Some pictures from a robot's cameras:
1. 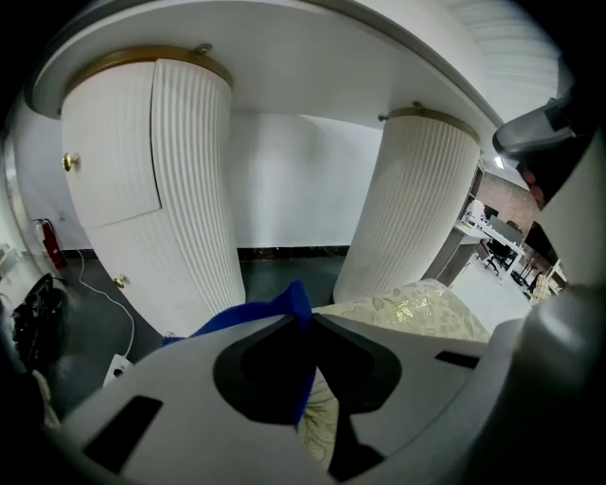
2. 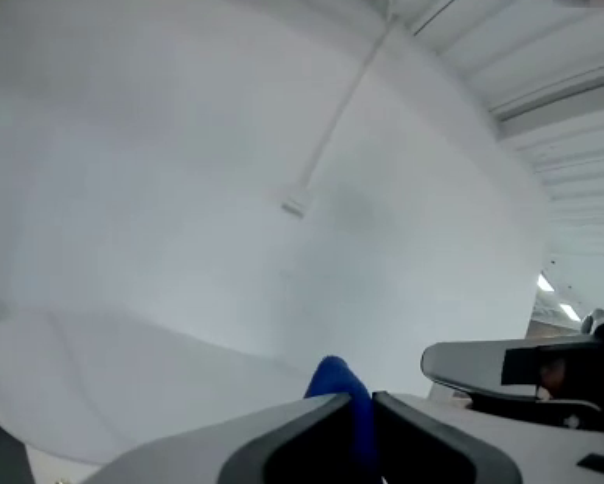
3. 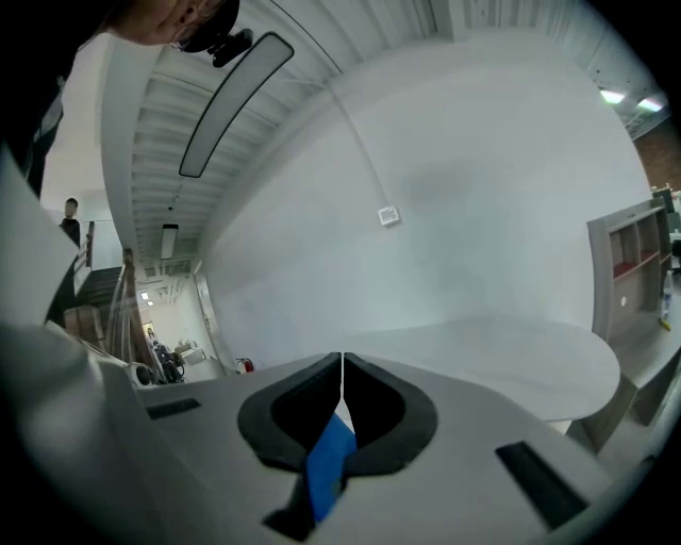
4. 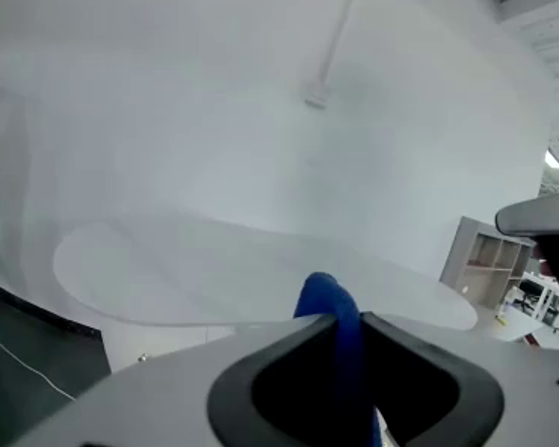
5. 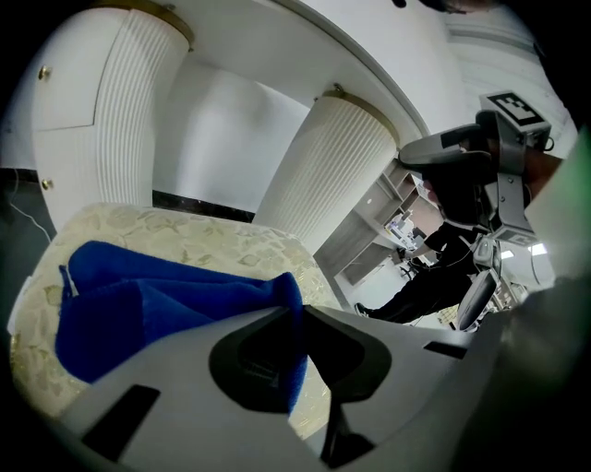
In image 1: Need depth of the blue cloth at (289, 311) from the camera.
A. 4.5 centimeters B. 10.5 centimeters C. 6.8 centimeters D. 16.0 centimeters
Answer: B.
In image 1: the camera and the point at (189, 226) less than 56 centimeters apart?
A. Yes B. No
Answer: A.
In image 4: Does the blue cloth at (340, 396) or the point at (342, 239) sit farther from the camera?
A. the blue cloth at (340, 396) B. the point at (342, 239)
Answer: B.
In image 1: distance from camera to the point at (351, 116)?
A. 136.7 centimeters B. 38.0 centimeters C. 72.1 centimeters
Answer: B.
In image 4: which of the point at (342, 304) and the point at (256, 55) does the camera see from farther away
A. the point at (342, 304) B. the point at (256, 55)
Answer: B.
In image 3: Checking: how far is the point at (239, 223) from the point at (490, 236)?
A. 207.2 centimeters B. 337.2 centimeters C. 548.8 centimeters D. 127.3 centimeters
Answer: A.
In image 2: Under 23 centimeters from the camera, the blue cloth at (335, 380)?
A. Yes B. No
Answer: A.
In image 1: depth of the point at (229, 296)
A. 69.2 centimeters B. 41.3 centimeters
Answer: B.
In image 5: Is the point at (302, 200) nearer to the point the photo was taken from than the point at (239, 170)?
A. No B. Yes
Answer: B.
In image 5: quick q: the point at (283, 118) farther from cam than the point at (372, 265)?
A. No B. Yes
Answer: A.
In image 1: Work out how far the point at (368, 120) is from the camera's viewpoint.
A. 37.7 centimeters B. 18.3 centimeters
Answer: A.
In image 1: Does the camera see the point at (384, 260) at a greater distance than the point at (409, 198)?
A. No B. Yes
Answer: B.
